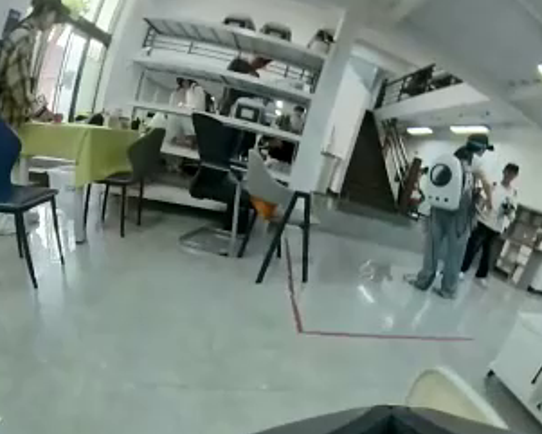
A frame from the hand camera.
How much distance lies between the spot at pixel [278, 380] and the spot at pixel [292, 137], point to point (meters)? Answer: 2.314 meters.
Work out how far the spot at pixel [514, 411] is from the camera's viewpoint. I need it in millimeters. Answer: 728 millimeters.
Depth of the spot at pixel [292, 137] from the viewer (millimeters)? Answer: 2801 millimeters.
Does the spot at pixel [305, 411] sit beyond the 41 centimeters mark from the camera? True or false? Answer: True.
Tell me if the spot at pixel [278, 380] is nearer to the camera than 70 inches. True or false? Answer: True.
